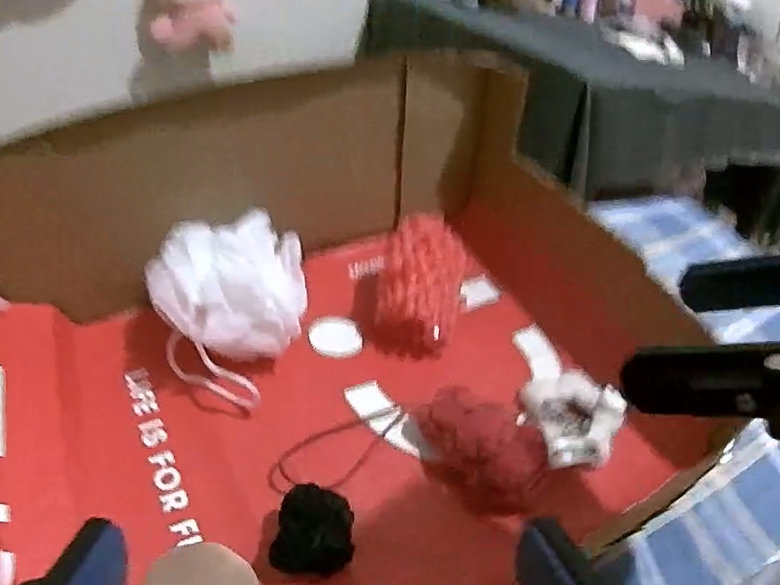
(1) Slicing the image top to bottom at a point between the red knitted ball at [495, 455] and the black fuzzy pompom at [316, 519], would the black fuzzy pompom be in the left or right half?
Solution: Left.
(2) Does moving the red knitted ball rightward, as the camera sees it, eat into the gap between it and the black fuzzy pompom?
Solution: No.
